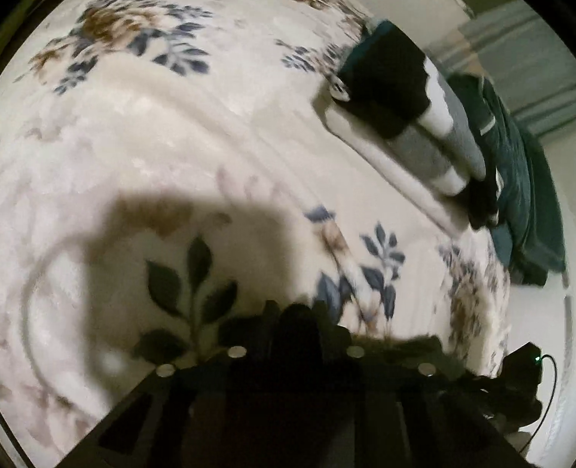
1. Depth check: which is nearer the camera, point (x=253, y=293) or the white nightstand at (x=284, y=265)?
This photo doesn't show any white nightstand.
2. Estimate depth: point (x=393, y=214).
roughly 24cm
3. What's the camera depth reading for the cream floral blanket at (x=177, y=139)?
roughly 13cm
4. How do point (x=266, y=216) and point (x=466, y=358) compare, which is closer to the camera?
point (x=266, y=216)
